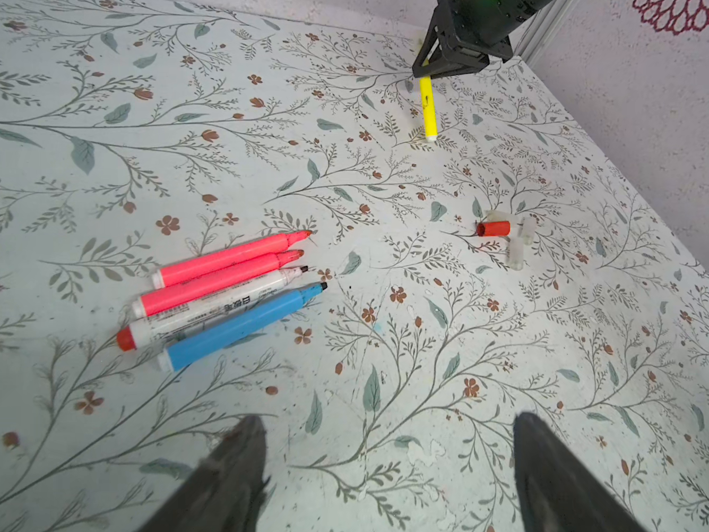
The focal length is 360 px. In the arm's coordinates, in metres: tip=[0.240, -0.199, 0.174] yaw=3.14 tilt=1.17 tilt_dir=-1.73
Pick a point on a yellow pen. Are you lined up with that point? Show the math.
Yellow pen: pixel (425, 81)
Going straight down, the gripper lands at: (288, 495)
Error right in the picture: about 0.095 m
Error up in the picture: about 0.415 m
Picture right, in the arm's axes = (cos(yaw), sin(yaw)) = (cos(3.14), sin(3.14)) = (-1.000, 0.002)
Picture up, in the arm's axes = (-sin(yaw), cos(yaw)) = (-0.002, -1.000)
Move = error right * picture right + error up * picture up = 0.095 * (-1.000, 0.002) + 0.415 * (-0.002, -1.000) = (-0.096, -0.415) m
Goal = tip + move = (0.240, -0.199) + (-0.096, -0.415) = (0.144, -0.614) m
Length of the move = sqrt((-0.096)^2 + (-0.415)^2) = 0.426 m
Lined up (within 0.02 m)? 0.426 >= 0.02, so no
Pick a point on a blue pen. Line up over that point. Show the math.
Blue pen: pixel (280, 307)
Going straight down, the gripper lands at: (288, 495)
Error right in the picture: about -0.027 m
Error up in the picture: about 0.107 m
Picture right, in the arm's axes = (cos(yaw), sin(yaw)) = (cos(3.14), sin(3.14)) = (-1.000, 0.002)
Picture up, in the arm's axes = (-sin(yaw), cos(yaw)) = (-0.002, -1.000)
Move = error right * picture right + error up * picture up = -0.027 * (-1.000, 0.002) + 0.107 * (-0.002, -1.000) = (0.027, -0.107) m
Goal = tip + move = (0.240, -0.199) + (0.027, -0.107) = (0.267, -0.306) m
Length of the move = sqrt(0.027^2 + (-0.107)^2) = 0.110 m
Lined up before the move (within 0.02 m)? 0.110 >= 0.02, so no
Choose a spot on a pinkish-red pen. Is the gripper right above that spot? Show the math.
Pinkish-red pen: pixel (173, 274)
Going straight down, the gripper lands at: (288, 495)
Error right in the picture: about -0.102 m
Error up in the picture: about 0.118 m
Picture right, in the arm's axes = (cos(yaw), sin(yaw)) = (cos(3.14), sin(3.14)) = (-1.000, 0.002)
Picture up, in the arm's axes = (-sin(yaw), cos(yaw)) = (-0.002, -1.000)
Move = error right * picture right + error up * picture up = -0.102 * (-1.000, 0.002) + 0.118 * (-0.002, -1.000) = (0.102, -0.118) m
Goal = tip + move = (0.240, -0.199) + (0.102, -0.118) = (0.342, -0.317) m
Length of the move = sqrt(0.102^2 + (-0.118)^2) = 0.156 m
Lined up (within 0.02 m)? 0.156 >= 0.02, so no
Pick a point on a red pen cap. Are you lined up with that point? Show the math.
Red pen cap: pixel (489, 229)
Going straight down, the gripper lands at: (288, 495)
Error right in the picture: about 0.182 m
Error up in the picture: about 0.235 m
Picture right, in the arm's axes = (cos(yaw), sin(yaw)) = (cos(3.14), sin(3.14)) = (-1.000, 0.002)
Picture up, in the arm's axes = (-sin(yaw), cos(yaw)) = (-0.002, -1.000)
Move = error right * picture right + error up * picture up = 0.182 * (-1.000, 0.002) + 0.235 * (-0.002, -1.000) = (-0.182, -0.235) m
Goal = tip + move = (0.240, -0.199) + (-0.182, -0.235) = (0.058, -0.434) m
Length of the move = sqrt((-0.182)^2 + (-0.235)^2) = 0.297 m
Lined up (within 0.02 m)? 0.297 >= 0.02, so no
